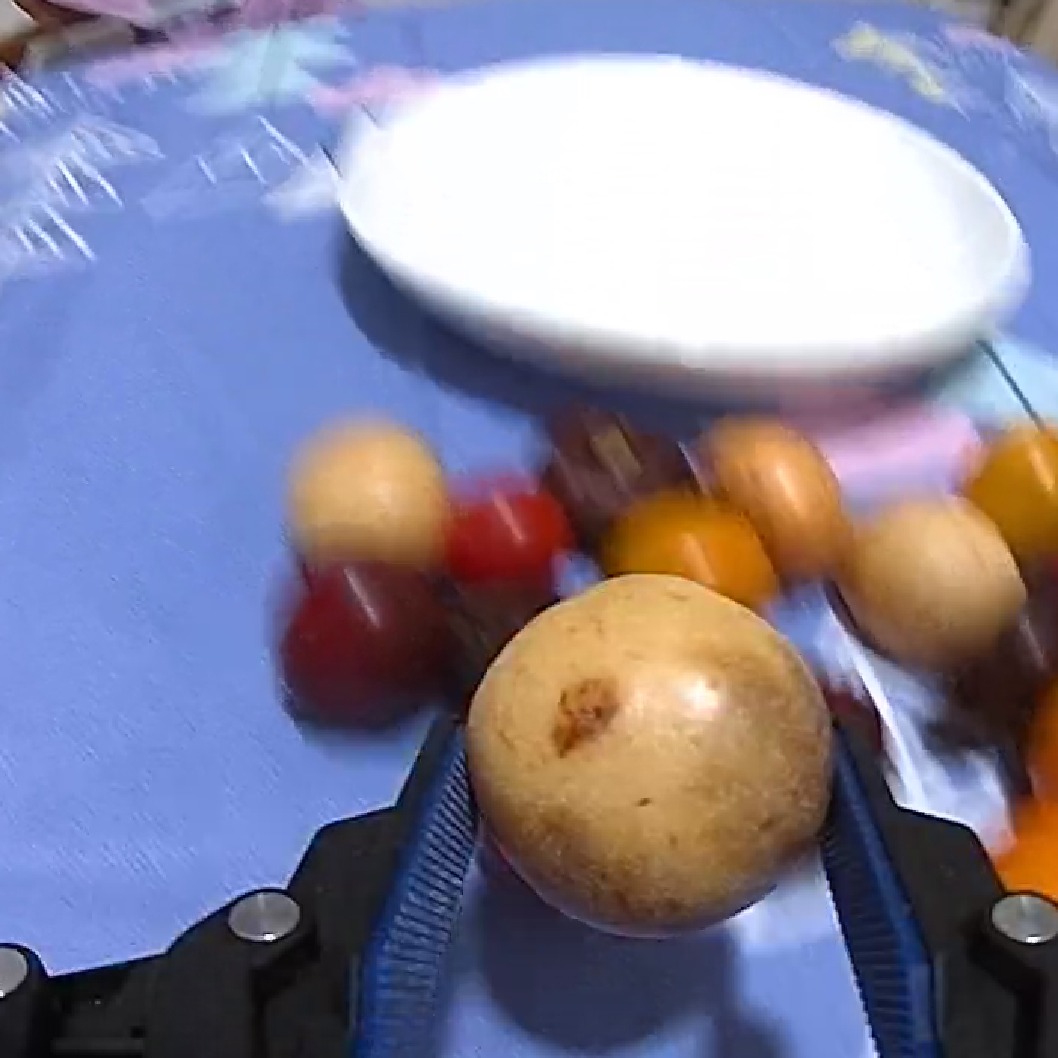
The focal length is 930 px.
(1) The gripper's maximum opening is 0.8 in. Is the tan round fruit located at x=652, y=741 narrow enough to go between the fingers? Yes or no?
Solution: No
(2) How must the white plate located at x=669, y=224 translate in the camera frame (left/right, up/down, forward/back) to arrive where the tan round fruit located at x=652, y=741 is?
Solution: Left 0.4 in, down 5.5 in and back 9.9 in
